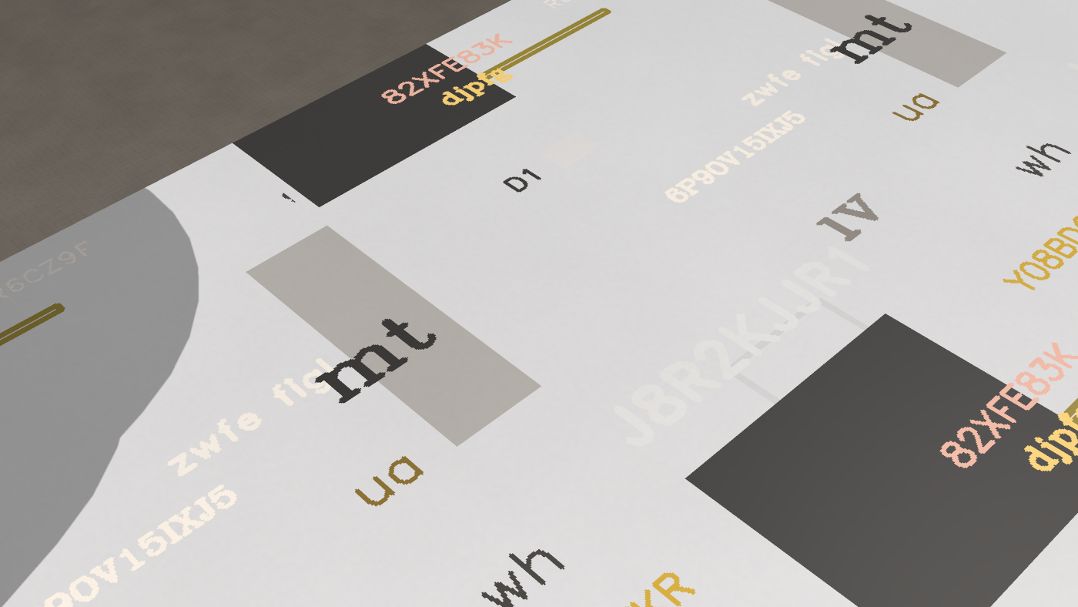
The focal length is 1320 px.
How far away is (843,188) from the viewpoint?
0.185 m

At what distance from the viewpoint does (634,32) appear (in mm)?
215

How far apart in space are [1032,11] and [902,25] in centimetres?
2.2

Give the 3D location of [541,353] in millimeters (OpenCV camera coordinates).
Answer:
(0, 6, 163)

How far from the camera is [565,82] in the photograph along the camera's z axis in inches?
8.09

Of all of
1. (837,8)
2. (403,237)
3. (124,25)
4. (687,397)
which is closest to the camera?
(687,397)

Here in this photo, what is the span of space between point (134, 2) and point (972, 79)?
1.853 m

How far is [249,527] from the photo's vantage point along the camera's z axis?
0.145m

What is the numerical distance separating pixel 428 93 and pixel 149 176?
146.7cm

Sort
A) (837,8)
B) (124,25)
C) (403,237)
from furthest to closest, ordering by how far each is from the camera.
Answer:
1. (124,25)
2. (837,8)
3. (403,237)

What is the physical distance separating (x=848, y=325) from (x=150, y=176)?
1526 mm

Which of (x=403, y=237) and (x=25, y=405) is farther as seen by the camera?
(x=403, y=237)

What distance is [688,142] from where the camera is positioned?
0.193 m

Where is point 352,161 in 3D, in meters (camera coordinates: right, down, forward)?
(-0.027, -0.021, 0.192)

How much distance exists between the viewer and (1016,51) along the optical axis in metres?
0.208

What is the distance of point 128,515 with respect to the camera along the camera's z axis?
0.480 ft

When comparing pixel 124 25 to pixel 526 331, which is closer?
pixel 526 331

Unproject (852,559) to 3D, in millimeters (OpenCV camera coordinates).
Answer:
(33, 27, 139)

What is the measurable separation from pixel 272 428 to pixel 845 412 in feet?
0.220

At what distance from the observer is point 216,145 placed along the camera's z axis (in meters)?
1.637

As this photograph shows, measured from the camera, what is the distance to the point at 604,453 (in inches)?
5.94

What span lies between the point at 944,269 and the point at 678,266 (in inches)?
1.35
